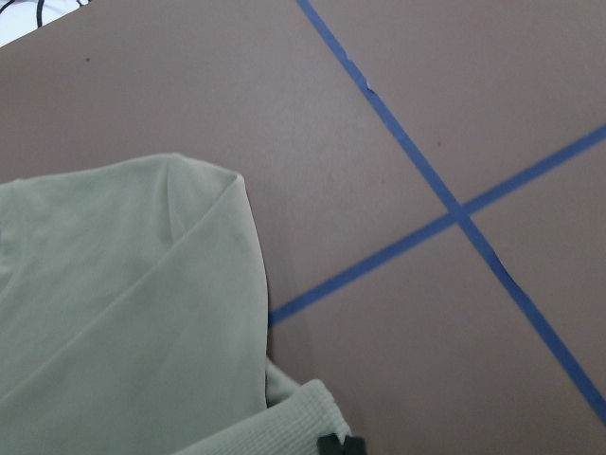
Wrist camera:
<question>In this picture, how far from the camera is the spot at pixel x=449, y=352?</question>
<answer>28.9 cm</answer>
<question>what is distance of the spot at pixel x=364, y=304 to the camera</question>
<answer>30.8 cm</answer>
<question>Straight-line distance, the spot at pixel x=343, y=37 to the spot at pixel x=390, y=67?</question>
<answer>5.7 cm</answer>
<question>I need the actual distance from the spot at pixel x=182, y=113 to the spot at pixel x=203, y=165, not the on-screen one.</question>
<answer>6.9 cm</answer>
